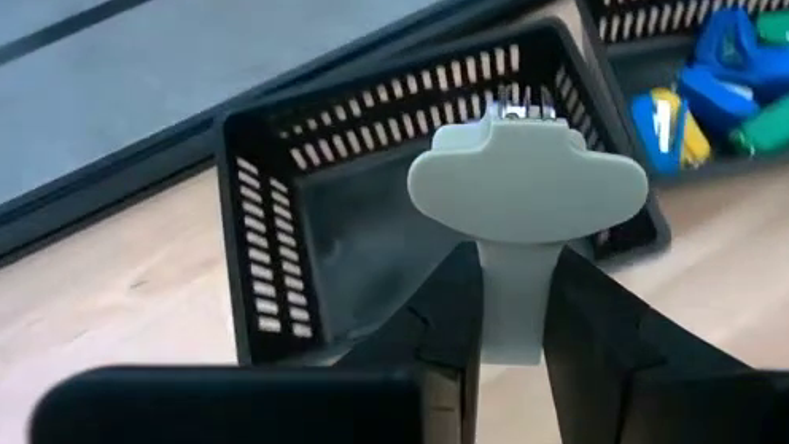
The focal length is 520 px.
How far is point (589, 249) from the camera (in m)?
0.23
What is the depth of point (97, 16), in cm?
119.9
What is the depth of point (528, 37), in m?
0.23
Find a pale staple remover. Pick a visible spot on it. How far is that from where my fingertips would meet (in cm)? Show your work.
Where the fingertips would meet: at (507, 265), depth ≈ 11.0 cm
Pale staple remover: at (525, 190), depth ≈ 8.7 cm
Ahead = object depth - fingertip depth = 8.7 - 11.0 = -2.3 cm
Right of the fingertips ≈ 0.1 cm
Down from the fingertips ≈ -1.7 cm
Straight-line distance = √(ahead² + right² + down²) = √((-2.3)² + 0.1² + (-1.7)²) = 2.9 cm
